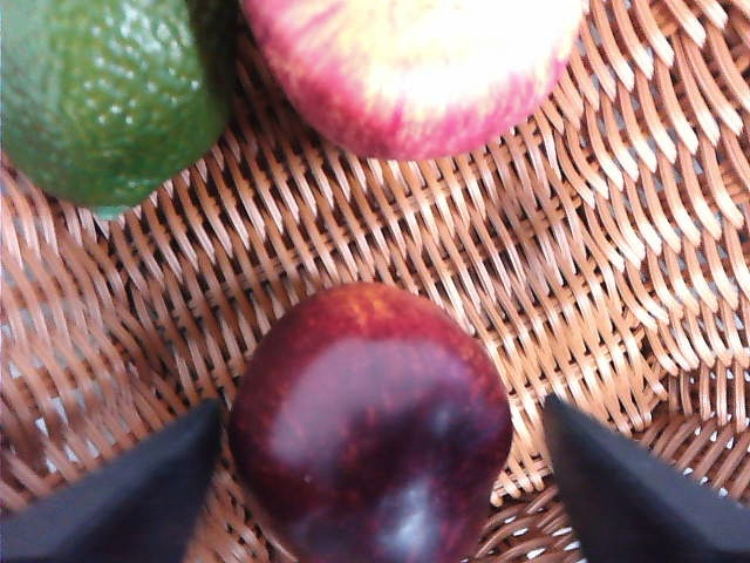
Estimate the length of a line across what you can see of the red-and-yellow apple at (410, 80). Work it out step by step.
Actual size: about 5.3 cm
Edge pixels: (277, 80), (557, 80)
Size in pixels = 557 - 277 = 280 px
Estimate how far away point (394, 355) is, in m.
0.102
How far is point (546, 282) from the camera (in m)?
0.161
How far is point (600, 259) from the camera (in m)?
0.159
